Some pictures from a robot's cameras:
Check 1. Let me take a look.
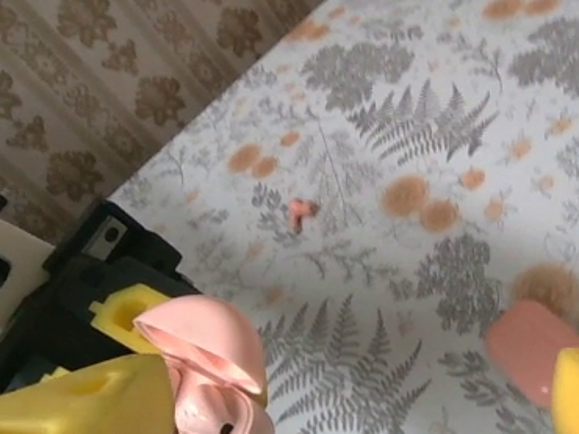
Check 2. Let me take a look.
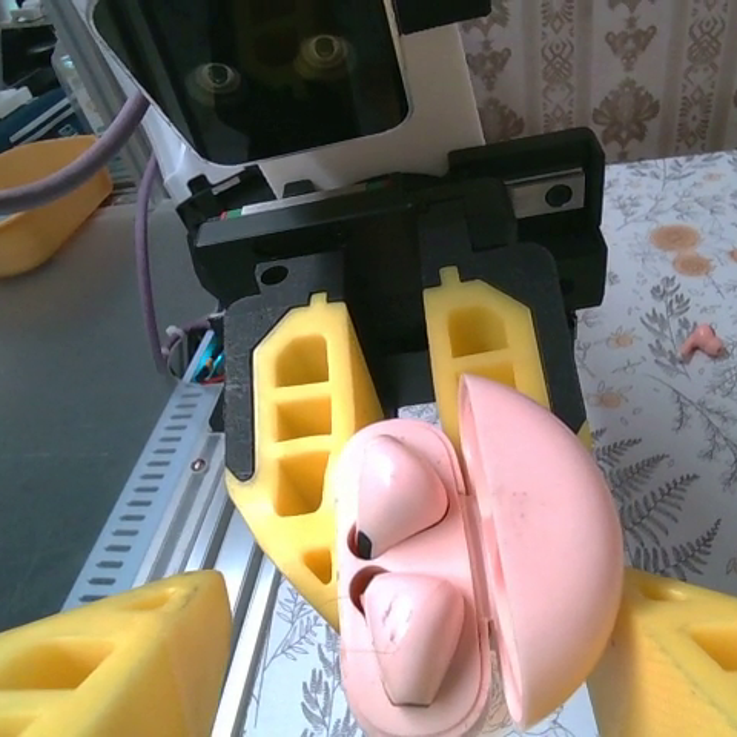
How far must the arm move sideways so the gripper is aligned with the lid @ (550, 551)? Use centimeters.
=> Right 1.7 centimeters
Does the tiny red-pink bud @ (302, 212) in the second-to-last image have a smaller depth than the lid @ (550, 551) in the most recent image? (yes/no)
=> No
